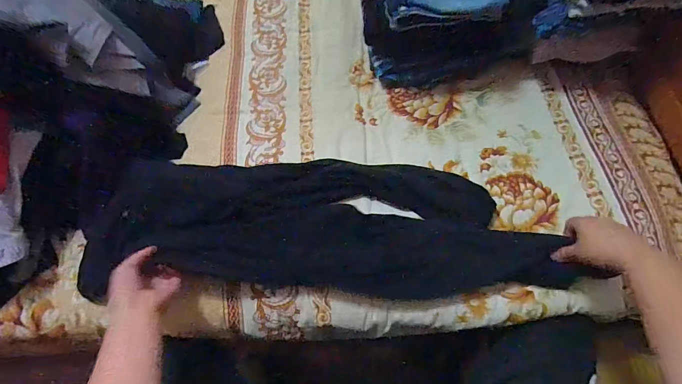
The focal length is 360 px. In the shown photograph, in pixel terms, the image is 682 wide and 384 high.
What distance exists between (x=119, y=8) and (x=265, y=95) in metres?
0.279

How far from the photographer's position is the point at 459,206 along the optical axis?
1.890 feet

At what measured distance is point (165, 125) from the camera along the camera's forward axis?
0.651 meters

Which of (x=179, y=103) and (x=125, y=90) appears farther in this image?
(x=179, y=103)

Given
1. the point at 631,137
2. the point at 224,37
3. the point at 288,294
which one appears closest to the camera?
the point at 288,294

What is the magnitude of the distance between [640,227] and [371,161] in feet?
1.401

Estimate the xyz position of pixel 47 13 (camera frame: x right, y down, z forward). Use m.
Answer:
(-0.395, -0.241, 0.484)

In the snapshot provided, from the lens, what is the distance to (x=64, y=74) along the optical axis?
52.2 centimetres

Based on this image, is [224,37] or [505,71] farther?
[224,37]

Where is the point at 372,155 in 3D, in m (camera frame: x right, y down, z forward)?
(0.056, -0.065, 0.648)

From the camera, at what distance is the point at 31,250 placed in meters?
0.540

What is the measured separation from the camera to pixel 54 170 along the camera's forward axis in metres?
0.549

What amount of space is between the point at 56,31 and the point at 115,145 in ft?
0.562

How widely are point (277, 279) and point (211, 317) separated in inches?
4.37

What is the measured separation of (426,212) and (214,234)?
336mm

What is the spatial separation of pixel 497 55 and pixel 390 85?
0.201 m

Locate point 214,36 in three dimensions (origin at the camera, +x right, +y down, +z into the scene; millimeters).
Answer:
(-274, -336, 777)

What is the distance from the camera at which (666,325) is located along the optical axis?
0.339 meters

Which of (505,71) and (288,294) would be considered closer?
(288,294)

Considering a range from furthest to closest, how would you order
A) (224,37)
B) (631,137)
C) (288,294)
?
(224,37)
(631,137)
(288,294)

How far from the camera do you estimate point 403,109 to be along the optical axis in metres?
0.683

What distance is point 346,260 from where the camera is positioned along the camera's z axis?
0.564m

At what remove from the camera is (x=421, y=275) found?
0.561 meters
